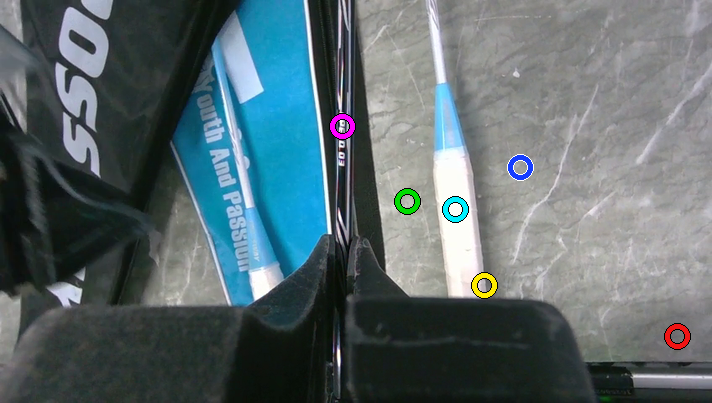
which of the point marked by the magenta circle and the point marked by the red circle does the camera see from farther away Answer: point marked by the red circle
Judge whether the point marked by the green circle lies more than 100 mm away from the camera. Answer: Yes
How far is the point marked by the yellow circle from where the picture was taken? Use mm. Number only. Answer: 261
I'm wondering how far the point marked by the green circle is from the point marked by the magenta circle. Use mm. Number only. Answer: 155
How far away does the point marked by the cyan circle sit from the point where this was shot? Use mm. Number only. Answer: 248
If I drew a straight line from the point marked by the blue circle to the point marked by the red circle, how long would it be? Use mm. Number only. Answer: 155
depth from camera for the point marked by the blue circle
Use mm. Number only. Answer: 257
